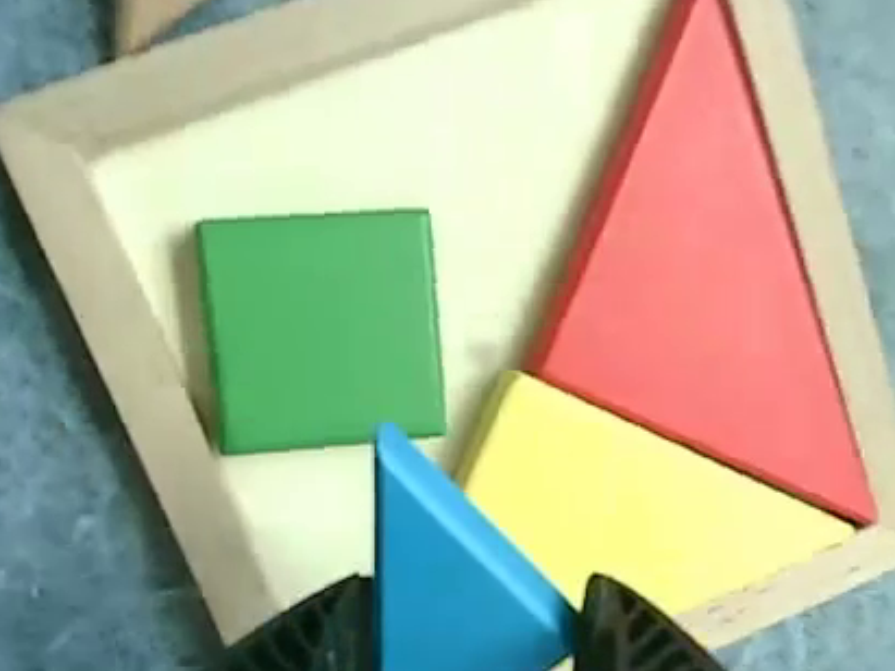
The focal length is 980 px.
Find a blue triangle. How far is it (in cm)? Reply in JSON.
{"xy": [449, 628], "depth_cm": 11.1}
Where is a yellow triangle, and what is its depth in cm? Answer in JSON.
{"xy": [647, 513], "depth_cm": 16.0}
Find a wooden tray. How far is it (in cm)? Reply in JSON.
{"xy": [386, 18], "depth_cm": 14.3}
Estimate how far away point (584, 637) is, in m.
0.112
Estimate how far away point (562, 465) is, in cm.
15.6
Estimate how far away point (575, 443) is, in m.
0.156
